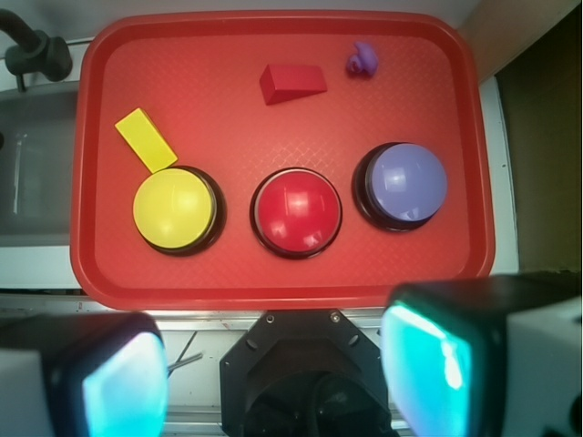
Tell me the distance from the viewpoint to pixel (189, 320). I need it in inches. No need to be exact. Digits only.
11
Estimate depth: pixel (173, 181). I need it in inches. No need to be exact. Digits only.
10
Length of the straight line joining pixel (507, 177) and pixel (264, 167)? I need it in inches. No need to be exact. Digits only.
10
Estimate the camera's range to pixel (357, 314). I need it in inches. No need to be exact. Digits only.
12
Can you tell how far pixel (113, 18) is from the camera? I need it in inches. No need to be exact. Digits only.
12
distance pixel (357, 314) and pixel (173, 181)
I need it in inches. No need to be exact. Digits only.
8
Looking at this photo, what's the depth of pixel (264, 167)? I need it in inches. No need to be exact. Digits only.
12
